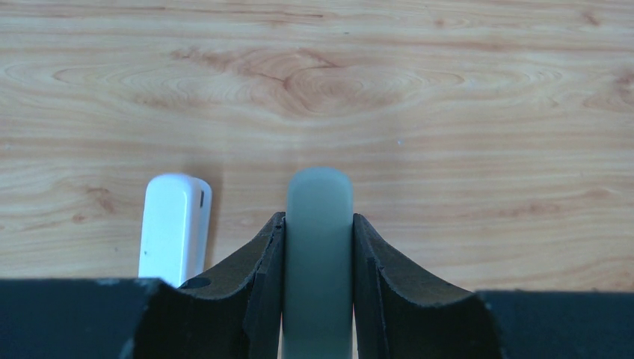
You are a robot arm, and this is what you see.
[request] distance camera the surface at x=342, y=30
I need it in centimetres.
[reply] 26.6
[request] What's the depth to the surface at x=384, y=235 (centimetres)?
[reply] 24.9
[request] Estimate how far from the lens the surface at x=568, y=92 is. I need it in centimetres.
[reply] 28.4
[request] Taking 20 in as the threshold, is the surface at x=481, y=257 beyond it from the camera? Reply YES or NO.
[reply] NO.
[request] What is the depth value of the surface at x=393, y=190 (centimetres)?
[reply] 25.4
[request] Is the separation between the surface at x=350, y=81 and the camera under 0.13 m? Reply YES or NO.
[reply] NO.
